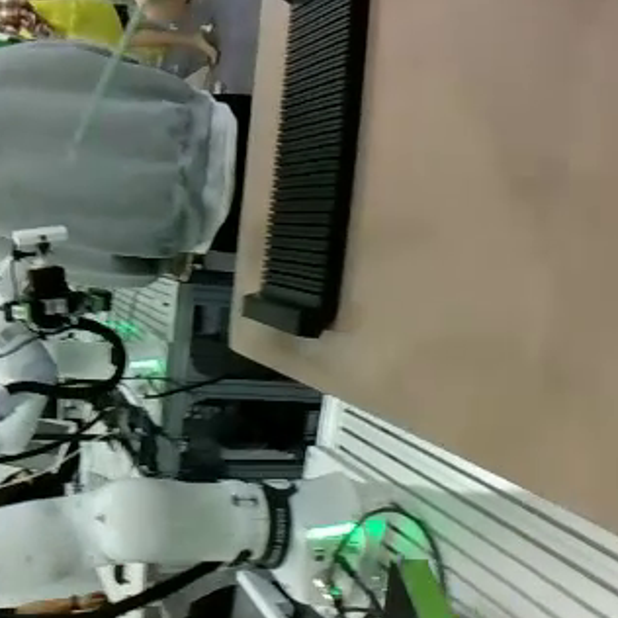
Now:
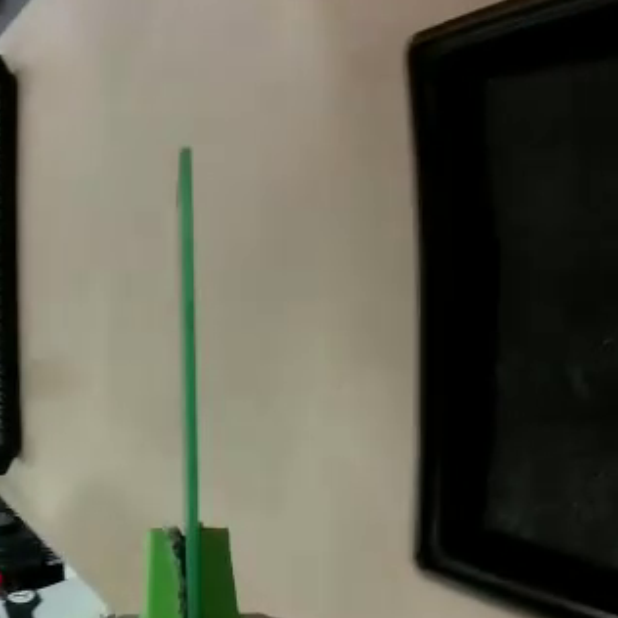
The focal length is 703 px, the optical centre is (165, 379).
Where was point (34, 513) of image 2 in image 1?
[343, 382]
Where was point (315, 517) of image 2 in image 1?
out of view
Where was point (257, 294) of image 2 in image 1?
out of view
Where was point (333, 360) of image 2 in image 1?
out of view
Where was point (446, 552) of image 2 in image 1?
out of view
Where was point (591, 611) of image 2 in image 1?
out of view
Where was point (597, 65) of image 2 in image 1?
out of view
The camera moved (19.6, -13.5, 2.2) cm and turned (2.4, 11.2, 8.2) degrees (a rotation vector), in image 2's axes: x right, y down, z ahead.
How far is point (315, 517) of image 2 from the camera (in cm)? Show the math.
In image 1: out of view, so can't triangulate
Depth by eye ≈ 33.6 cm
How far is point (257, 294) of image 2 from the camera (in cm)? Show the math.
In image 1: out of view, so can't triangulate
Depth by eye ≈ 36.9 cm
